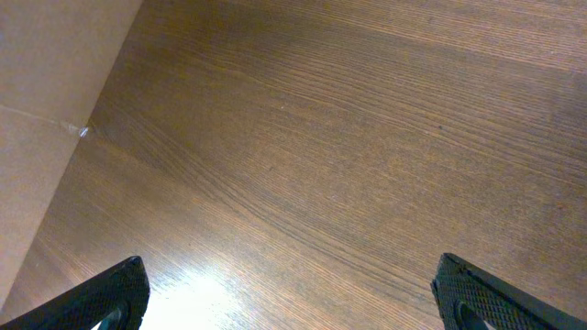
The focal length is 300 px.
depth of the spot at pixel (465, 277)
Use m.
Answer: 0.079 meters
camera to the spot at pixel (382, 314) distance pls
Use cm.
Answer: 30.6 centimeters
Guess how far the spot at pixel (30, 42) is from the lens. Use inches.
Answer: 16.8 inches
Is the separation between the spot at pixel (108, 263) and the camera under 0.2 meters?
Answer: no
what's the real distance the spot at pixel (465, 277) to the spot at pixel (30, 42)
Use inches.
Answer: 23.2 inches
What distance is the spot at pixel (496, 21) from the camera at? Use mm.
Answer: 321 millimeters
